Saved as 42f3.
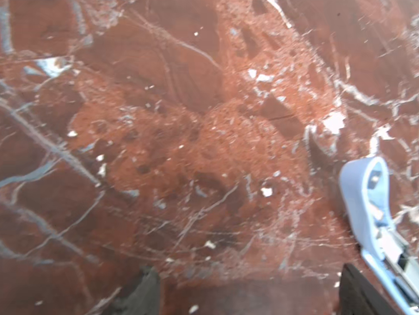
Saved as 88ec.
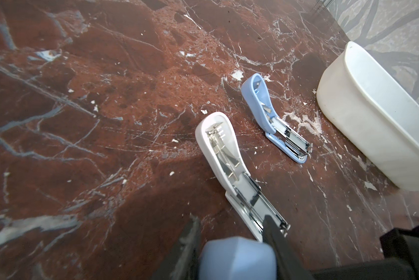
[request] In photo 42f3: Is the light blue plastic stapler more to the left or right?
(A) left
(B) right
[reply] B
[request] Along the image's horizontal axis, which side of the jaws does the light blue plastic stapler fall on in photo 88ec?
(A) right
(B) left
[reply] A
